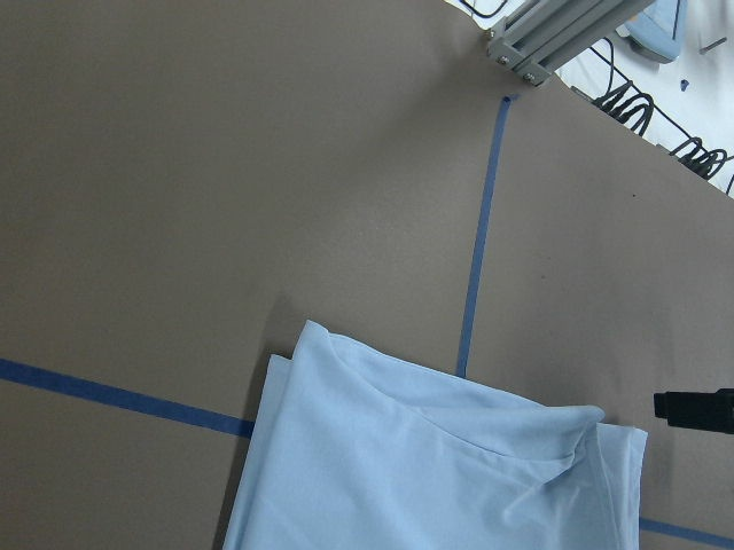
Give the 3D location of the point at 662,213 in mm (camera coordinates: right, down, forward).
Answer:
(324, -71, 585)

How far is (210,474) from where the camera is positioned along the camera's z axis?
31.9cm

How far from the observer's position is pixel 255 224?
36.5 cm

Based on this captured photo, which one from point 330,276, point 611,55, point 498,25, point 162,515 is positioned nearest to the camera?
point 162,515

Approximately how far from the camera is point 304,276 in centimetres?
37.4

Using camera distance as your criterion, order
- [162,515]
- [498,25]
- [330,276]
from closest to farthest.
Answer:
[162,515], [330,276], [498,25]

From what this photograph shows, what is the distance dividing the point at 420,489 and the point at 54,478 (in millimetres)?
228

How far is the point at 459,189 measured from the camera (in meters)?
0.46

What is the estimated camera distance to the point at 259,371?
0.35 m

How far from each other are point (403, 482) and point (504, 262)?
0.668 feet

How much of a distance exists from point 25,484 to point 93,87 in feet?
0.77

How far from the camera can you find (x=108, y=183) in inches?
12.83

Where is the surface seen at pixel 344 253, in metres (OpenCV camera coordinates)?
(-0.017, -0.018, 0.392)

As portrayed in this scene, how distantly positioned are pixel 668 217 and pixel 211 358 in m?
0.51

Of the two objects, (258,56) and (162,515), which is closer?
(162,515)

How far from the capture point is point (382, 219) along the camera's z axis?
413 millimetres

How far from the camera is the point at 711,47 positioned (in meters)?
0.90

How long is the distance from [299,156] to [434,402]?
206mm

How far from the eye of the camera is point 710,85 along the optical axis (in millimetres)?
870

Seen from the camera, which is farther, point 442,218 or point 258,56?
point 442,218

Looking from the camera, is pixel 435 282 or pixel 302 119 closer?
pixel 302 119

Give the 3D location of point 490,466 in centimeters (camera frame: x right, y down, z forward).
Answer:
(9.3, 14.3, 40.4)

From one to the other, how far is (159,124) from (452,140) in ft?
0.79
